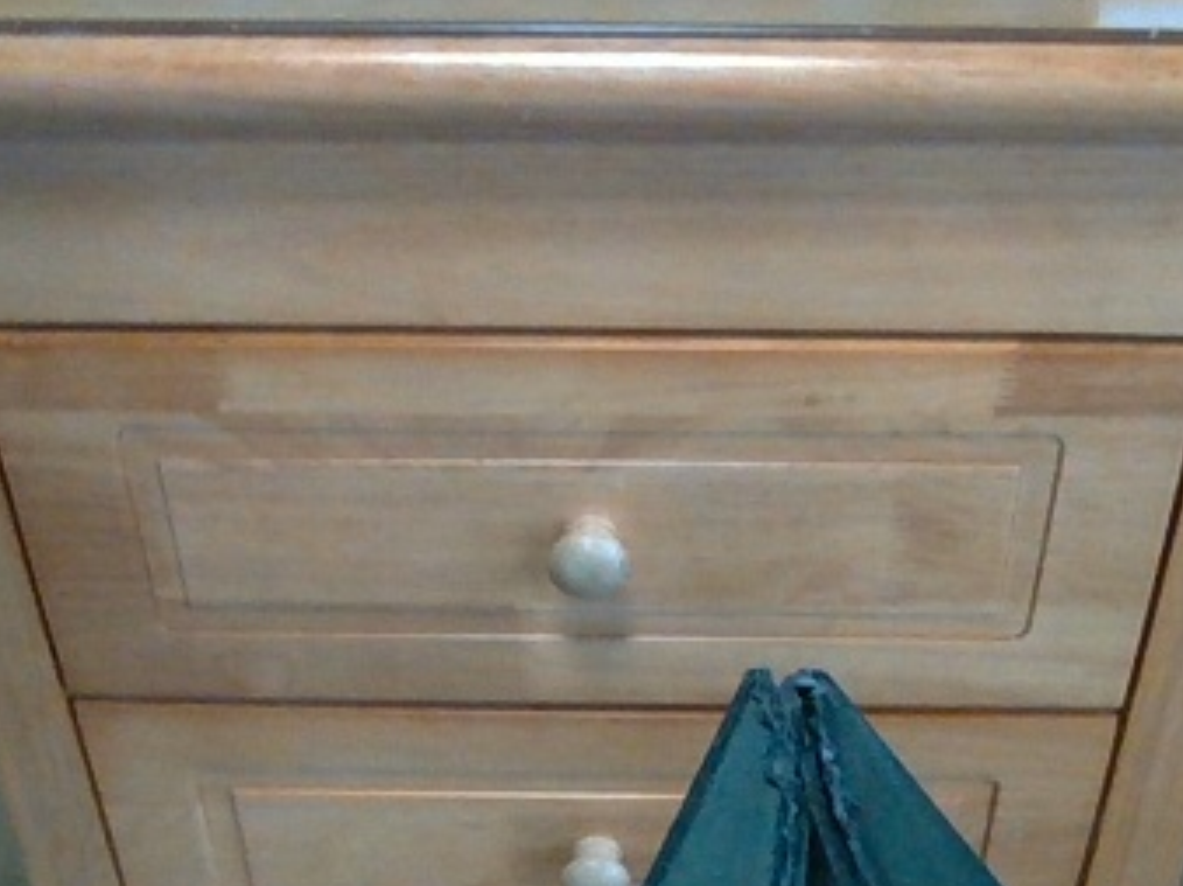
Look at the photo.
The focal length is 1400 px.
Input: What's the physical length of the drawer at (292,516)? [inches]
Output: 14.7 inches
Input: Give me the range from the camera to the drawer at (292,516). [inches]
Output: 17.9 inches
